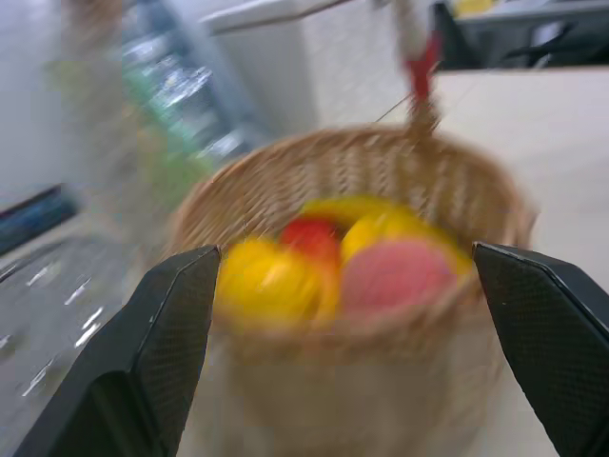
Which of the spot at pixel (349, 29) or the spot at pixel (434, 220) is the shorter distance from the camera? The spot at pixel (434, 220)
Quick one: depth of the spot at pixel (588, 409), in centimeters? 6.1 cm
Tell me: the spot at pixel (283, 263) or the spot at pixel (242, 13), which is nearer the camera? The spot at pixel (283, 263)
